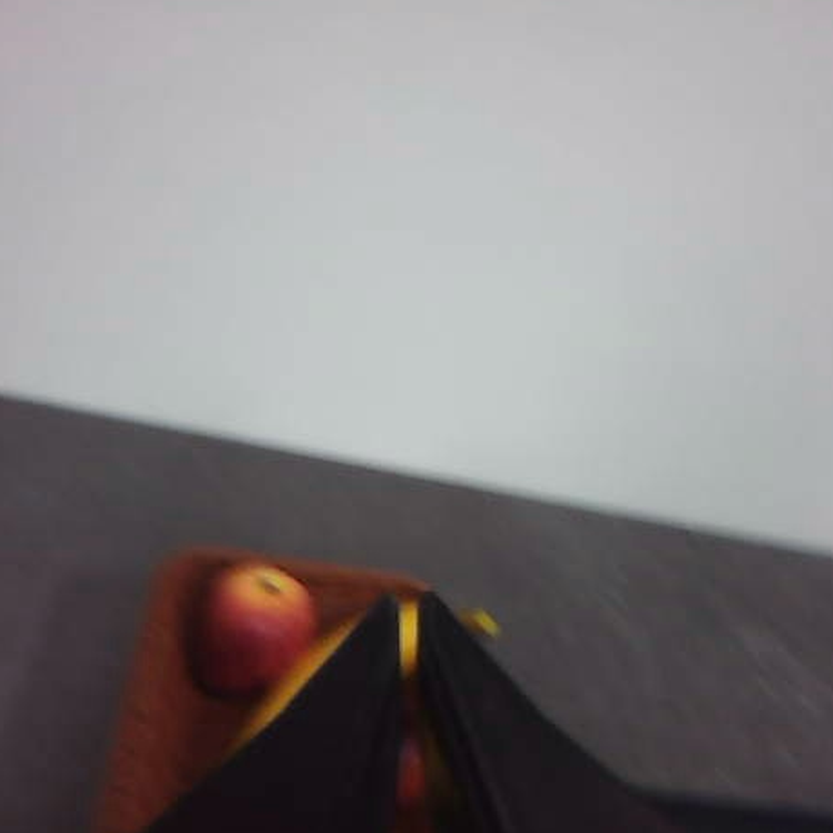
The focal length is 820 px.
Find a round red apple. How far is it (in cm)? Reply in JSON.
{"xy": [251, 625], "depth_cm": 47.5}
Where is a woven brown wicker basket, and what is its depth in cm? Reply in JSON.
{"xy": [149, 708], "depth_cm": 42.2}
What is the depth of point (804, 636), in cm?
80.0
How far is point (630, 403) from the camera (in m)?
0.849
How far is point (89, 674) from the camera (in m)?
0.502
